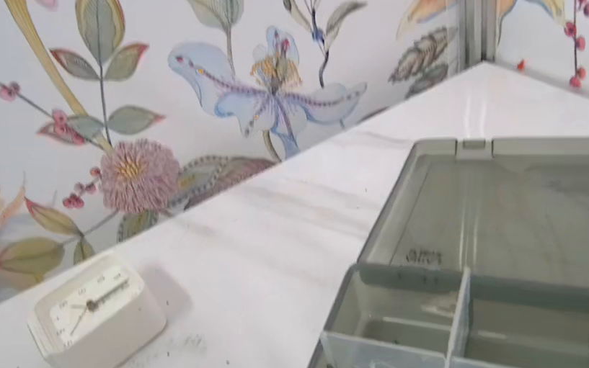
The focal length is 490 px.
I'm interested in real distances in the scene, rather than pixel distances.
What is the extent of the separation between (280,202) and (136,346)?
0.629 ft

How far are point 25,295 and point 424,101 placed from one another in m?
0.470

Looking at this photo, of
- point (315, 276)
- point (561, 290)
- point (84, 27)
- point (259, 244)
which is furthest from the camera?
point (84, 27)

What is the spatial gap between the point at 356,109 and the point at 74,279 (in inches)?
15.35

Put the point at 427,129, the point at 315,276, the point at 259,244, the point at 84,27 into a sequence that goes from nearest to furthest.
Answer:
1. the point at 315,276
2. the point at 259,244
3. the point at 84,27
4. the point at 427,129

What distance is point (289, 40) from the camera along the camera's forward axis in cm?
56.9

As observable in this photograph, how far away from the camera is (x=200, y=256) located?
450 millimetres

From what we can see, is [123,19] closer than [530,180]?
No

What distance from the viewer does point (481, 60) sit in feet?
2.158

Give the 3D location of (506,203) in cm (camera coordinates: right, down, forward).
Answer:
(17.4, 1.7, 40.1)

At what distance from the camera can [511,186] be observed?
1.360 ft

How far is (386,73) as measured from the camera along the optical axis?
2.088ft

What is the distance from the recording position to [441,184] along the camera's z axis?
17.20 inches

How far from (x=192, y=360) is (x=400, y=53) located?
17.55 inches

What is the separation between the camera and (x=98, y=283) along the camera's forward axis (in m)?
0.399

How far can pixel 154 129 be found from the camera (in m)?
0.541

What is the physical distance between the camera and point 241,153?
595 millimetres

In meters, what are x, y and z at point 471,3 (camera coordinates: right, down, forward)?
(0.214, -0.200, 0.625)

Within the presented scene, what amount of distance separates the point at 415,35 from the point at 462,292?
43.2 cm

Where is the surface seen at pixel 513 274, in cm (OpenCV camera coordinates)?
(15.5, 6.1, 33.9)

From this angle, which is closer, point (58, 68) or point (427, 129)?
point (58, 68)

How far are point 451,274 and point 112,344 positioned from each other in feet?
0.829

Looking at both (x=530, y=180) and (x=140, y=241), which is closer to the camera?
(x=530, y=180)
